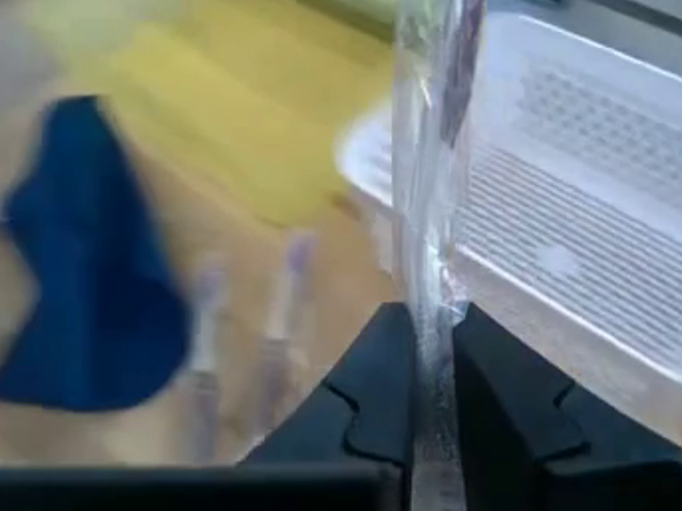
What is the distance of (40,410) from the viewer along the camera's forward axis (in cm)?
34.0

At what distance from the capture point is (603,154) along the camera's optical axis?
0.367 meters

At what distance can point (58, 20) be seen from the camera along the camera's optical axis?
456 mm

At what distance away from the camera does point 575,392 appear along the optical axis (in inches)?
2.80

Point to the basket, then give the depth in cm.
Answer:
(659,233), 35.4 cm

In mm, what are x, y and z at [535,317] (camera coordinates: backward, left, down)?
(-301, -92, 29)

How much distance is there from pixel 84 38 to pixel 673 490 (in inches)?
20.32

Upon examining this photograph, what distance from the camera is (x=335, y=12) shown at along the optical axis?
0.495 m

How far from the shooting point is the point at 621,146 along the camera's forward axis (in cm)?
35.7

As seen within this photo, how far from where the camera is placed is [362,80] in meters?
0.453

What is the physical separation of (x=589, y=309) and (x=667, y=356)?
0.043 metres

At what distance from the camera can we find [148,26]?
51.1 cm

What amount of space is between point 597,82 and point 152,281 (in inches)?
10.56

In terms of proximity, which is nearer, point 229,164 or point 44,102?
point 229,164

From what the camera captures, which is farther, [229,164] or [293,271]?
[229,164]

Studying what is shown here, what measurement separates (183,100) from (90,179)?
0.383 ft

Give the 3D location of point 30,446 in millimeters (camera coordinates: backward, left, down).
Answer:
(-330, 152, 94)

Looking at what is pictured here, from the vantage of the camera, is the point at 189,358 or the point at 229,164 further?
the point at 229,164
